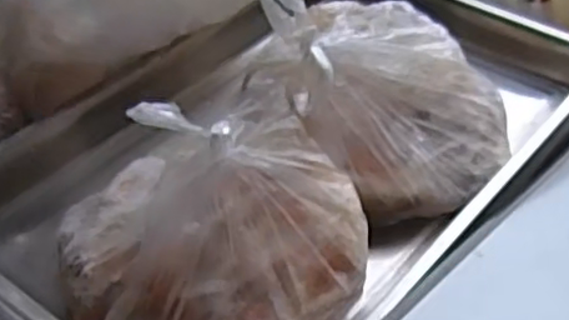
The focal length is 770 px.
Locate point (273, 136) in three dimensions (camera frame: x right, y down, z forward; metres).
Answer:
(-0.008, -0.019, 0.635)

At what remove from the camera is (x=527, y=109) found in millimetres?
817

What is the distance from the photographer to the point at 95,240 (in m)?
0.600

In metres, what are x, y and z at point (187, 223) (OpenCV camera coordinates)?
(-0.068, 0.045, 0.562)

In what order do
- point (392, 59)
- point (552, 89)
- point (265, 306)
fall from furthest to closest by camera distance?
point (552, 89), point (392, 59), point (265, 306)

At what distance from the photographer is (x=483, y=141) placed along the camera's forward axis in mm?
690

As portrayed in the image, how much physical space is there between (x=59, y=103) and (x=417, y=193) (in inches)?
13.79

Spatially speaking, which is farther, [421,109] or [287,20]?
[421,109]

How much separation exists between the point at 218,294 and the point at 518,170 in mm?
281

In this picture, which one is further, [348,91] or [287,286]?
[348,91]

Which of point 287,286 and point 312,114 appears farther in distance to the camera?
point 312,114

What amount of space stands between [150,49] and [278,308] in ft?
1.132

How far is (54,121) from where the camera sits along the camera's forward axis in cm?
76.7

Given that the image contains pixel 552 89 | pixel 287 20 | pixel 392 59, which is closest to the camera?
pixel 287 20

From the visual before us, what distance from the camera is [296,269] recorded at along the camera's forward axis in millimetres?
560

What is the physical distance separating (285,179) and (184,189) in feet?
0.243

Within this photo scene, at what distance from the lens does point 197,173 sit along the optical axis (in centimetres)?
56.0

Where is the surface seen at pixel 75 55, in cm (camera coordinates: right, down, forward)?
(-19.3, -9.7, 74.8)

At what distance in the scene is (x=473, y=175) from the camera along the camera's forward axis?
0.674m

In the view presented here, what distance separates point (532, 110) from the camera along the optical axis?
2.667 feet

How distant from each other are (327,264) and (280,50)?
25.5 centimetres

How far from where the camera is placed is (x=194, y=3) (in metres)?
0.779

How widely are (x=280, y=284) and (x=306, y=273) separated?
21 mm
